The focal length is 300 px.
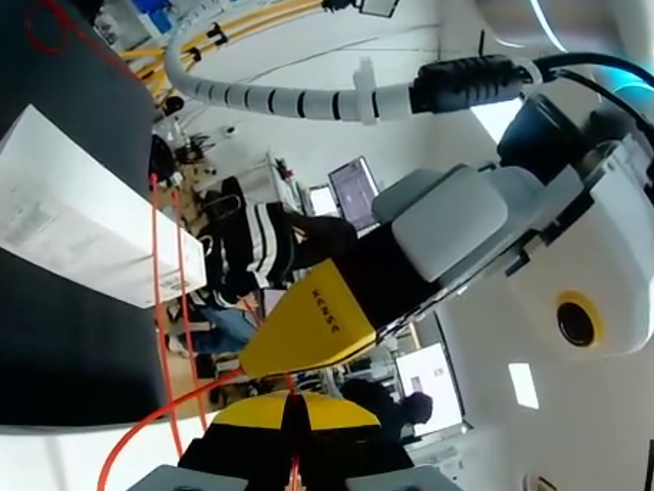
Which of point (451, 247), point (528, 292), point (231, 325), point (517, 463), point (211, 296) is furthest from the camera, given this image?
point (517, 463)

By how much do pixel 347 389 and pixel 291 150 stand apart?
257.0cm

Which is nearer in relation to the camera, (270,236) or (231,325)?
(270,236)

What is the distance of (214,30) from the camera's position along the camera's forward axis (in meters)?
1.26

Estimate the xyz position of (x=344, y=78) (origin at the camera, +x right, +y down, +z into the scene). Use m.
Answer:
(0.200, -1.563, 2.527)

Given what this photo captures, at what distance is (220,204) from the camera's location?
5.531 ft

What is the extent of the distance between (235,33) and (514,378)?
14.461ft

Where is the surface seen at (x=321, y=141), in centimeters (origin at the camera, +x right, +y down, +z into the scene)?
(-4.0, -116.2, 324.8)

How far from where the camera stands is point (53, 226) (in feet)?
0.55

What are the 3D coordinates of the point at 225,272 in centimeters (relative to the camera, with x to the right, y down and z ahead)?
(-34.7, 9.0, 99.8)

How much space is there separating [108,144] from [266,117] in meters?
2.56

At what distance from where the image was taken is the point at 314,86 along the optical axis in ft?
8.26

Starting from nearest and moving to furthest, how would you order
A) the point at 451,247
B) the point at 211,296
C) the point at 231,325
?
the point at 451,247, the point at 211,296, the point at 231,325

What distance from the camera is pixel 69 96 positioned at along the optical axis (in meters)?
0.28

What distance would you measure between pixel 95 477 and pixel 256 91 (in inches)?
8.40

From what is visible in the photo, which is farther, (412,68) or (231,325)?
(412,68)

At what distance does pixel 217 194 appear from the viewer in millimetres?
1729

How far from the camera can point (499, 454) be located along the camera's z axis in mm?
3148

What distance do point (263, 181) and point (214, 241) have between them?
146.7 centimetres

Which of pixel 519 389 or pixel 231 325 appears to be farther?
pixel 519 389

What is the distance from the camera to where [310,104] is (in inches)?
3.02

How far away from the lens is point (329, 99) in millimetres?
74

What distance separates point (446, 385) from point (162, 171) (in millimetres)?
2242
